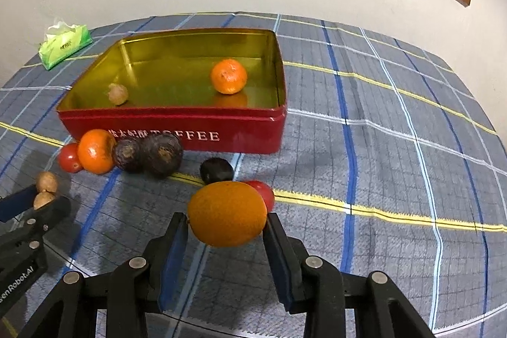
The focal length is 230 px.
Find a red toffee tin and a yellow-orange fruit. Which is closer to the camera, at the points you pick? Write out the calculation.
Red toffee tin: pixel (172, 128), depth ≈ 19.0 cm
Yellow-orange fruit: pixel (226, 215), depth ≈ 10.3 cm
Comparison: 10.3 < 19.0
Closer to the camera: yellow-orange fruit
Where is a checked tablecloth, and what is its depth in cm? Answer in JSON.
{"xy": [393, 168], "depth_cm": 18.4}
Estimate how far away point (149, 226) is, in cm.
16.7
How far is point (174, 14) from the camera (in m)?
0.49
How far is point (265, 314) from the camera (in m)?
0.12
